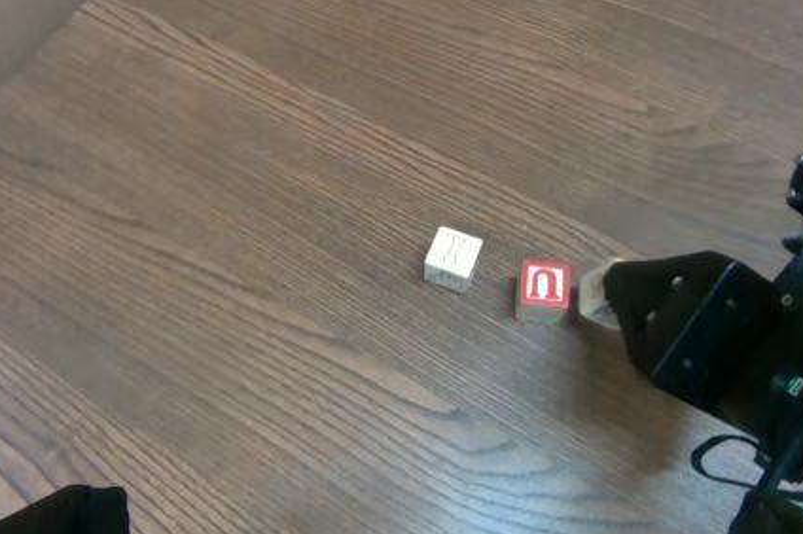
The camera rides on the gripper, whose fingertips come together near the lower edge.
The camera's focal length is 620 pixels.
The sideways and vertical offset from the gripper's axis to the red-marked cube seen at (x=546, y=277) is 8.8 cm right and 8.3 cm down.
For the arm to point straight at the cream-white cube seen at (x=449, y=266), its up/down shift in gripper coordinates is 7.9 cm down.
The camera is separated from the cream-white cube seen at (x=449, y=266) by 39.6 cm.
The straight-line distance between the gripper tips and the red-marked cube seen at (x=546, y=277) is 31.2 cm.
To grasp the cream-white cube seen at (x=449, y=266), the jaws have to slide right.
